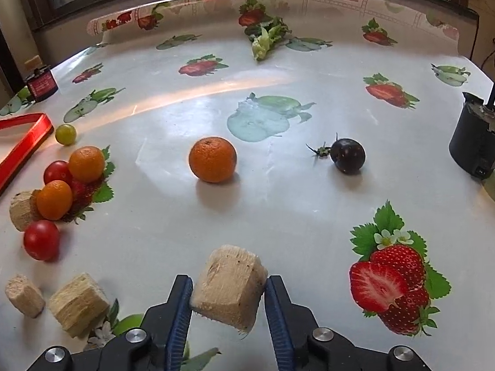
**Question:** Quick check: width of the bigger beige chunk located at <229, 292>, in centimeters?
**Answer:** around 2.8 centimeters

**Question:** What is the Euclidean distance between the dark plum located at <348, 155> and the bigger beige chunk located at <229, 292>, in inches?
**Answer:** around 5.7 inches

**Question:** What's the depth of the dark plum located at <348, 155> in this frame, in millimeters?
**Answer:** around 191 millimeters

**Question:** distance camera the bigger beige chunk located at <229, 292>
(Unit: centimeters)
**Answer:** around 10.6 centimeters

